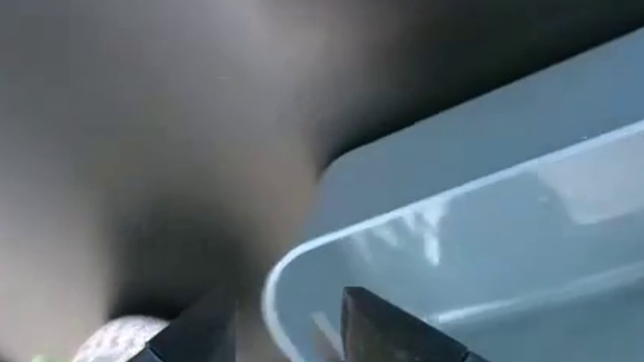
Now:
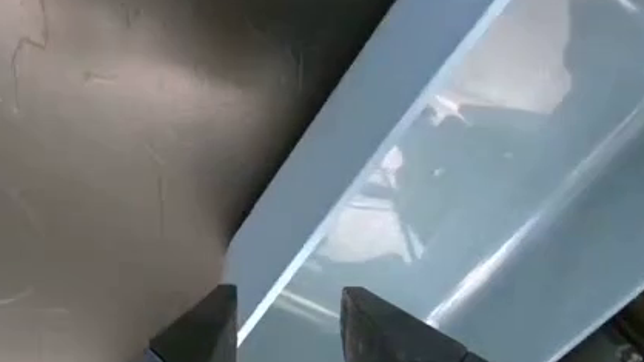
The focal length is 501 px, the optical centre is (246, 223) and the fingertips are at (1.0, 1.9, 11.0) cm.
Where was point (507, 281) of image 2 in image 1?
[545, 316]
